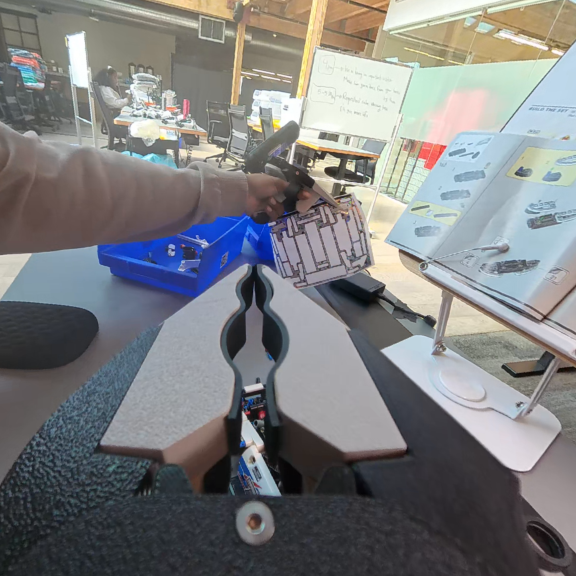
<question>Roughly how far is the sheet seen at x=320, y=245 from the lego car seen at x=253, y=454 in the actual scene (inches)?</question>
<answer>Approx. 15.9 in.</answer>
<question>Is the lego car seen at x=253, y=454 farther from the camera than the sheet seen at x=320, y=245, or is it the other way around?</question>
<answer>The sheet.</answer>
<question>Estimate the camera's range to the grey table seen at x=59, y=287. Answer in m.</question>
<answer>Approx. 0.539 m.</answer>
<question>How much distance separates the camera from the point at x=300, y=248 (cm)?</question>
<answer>Approx. 61.5 cm.</answer>
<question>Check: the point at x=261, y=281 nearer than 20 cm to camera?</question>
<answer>Yes.</answer>
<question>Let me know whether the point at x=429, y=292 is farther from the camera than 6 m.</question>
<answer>No.</answer>
